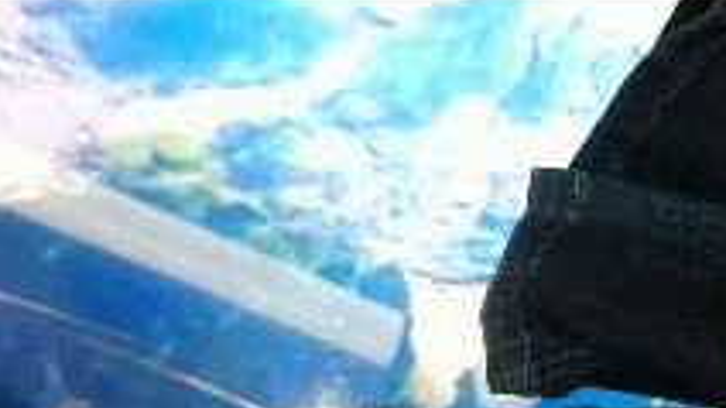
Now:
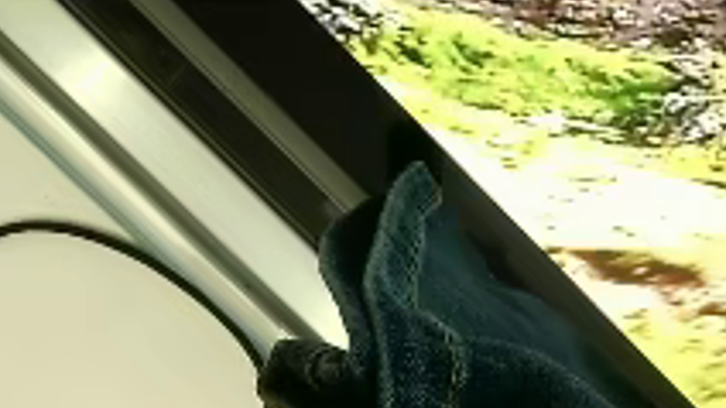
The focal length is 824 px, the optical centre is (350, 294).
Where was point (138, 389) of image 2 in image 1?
out of view
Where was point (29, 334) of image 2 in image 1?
out of view
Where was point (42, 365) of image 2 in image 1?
out of view
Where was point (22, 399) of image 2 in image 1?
out of view
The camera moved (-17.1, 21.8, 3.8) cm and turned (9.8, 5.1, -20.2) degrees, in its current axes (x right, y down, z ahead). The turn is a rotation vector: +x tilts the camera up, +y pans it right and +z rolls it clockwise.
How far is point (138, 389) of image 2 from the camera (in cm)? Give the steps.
In image 1: out of view, so can't triangulate
Depth ≈ 36.3 cm
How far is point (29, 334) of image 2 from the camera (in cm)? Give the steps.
In image 1: out of view, so can't triangulate
Depth ≈ 36.4 cm
